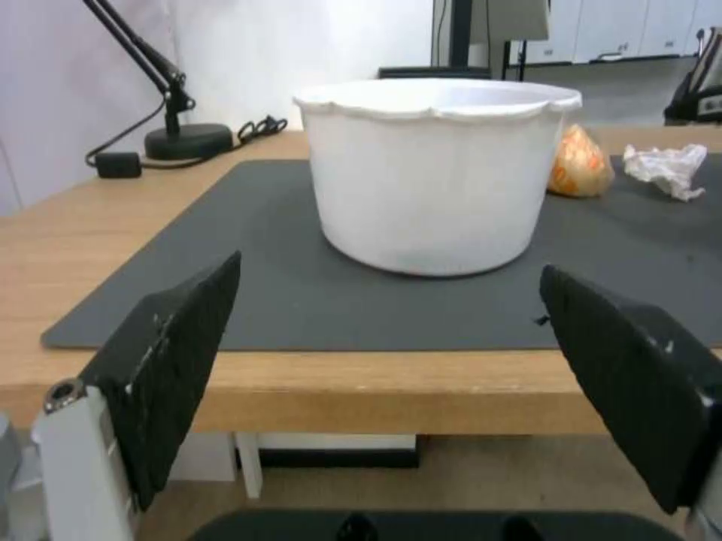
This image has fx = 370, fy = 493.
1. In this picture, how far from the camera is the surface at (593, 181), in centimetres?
roughly 38.4 centimetres
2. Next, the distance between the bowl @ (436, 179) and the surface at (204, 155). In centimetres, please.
roughly 46.8 centimetres
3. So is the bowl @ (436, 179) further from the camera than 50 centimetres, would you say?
nope
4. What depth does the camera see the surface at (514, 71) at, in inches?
roughly 94.0 inches
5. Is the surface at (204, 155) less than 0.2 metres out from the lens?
nope
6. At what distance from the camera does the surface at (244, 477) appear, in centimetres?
roughly 108.1 centimetres
